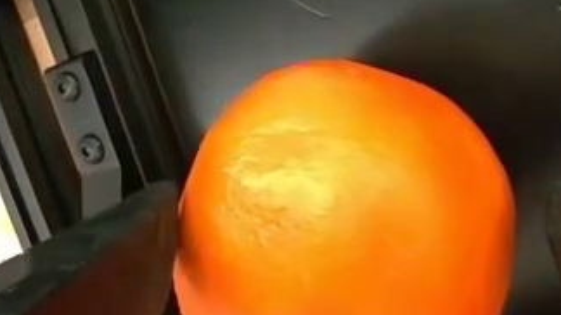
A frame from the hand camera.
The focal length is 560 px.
**What depth would a depth sensor at the camera report for point [144, 35], in cm? Format: JSON**
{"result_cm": 18.0}

**Which is more close to camera, point [522, 274] or point [87, 179]? Format: JSON**
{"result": "point [522, 274]"}

**the depth at point [461, 236], in cm? Format: JSON**
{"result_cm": 9.4}

**Distance of point [40, 160] from the lens, in cm? Format: JSON**
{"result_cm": 20.9}

**Depth reading at point [295, 310], in cm? Format: JSON**
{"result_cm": 9.5}

**Distance of point [253, 186] from the lens, in cm? Format: JSON**
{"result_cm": 9.7}

